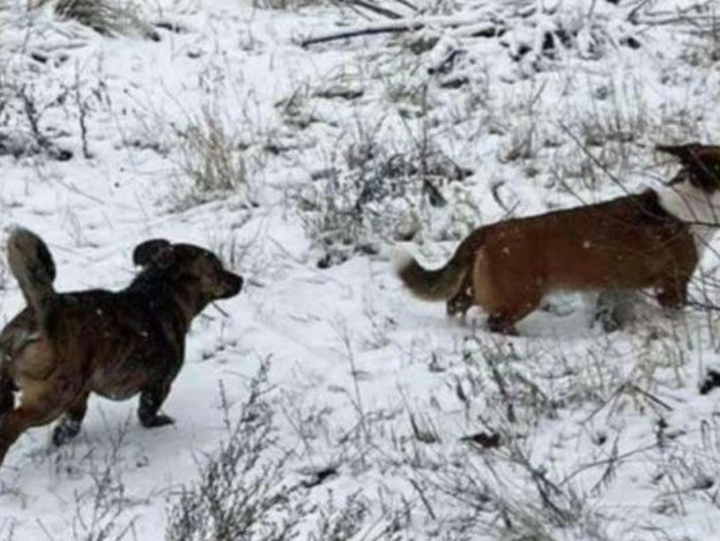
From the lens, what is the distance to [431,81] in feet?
34.5

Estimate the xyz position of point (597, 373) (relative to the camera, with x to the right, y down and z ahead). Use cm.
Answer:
(96, 42, 646)

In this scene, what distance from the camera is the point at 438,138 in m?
9.67

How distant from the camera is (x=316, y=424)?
20.5 ft

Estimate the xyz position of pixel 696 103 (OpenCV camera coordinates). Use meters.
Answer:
(2.12, -1.05, 10.07)

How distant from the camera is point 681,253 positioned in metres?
7.41

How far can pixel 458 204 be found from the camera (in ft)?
28.5

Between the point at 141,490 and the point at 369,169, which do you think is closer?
the point at 141,490

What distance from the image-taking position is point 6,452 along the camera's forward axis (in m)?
5.73

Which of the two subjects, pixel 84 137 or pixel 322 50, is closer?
pixel 84 137

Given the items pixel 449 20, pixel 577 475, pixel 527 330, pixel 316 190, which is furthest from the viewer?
pixel 449 20

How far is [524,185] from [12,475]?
4060 millimetres

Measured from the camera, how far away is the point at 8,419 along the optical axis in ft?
18.6

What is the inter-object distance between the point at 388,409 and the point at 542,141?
3525 millimetres

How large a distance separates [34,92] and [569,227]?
4221 mm

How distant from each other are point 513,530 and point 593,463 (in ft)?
2.32

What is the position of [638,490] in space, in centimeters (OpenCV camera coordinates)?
(96, 76, 553)

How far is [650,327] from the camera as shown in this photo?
701 cm

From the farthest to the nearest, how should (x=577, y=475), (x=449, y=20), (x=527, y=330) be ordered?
(x=449, y=20) → (x=527, y=330) → (x=577, y=475)

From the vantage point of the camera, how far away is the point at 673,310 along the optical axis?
726cm

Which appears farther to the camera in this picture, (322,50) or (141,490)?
(322,50)

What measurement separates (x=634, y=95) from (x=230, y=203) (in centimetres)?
295

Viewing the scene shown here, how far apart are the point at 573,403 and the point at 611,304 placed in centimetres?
121
